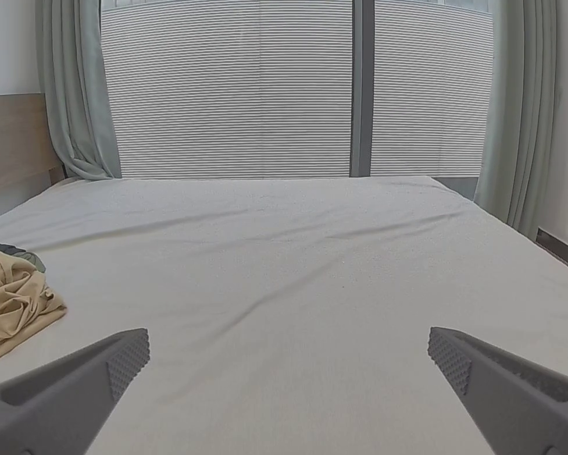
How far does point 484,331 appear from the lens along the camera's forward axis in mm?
469

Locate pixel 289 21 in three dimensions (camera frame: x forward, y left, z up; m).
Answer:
(1.285, -0.024, 1.020)

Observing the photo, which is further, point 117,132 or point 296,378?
point 117,132

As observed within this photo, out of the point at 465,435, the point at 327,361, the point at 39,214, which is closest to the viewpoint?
the point at 465,435

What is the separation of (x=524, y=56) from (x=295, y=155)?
1.352 metres

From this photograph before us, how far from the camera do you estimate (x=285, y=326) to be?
531 millimetres

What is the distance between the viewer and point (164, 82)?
136.5 centimetres

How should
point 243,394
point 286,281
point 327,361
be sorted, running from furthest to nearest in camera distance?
point 286,281
point 327,361
point 243,394

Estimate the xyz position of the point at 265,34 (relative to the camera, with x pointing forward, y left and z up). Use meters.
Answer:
(1.305, 0.094, 0.954)

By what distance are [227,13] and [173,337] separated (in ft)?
4.761

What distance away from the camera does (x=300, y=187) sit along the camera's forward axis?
131.1 centimetres

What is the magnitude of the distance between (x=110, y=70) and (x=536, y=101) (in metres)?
2.268

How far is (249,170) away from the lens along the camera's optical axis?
1583 millimetres

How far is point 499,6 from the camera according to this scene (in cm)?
105.0

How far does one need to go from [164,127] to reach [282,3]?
882 millimetres

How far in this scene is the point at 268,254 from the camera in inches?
30.10

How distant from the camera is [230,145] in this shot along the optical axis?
59.90 inches

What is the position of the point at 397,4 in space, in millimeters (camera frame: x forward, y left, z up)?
(1169, -567, 1074)

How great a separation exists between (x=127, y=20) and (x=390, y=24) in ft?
4.432

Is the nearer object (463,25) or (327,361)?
(327,361)

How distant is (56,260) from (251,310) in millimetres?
559

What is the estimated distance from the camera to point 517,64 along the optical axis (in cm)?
113.6

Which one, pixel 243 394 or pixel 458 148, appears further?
pixel 458 148
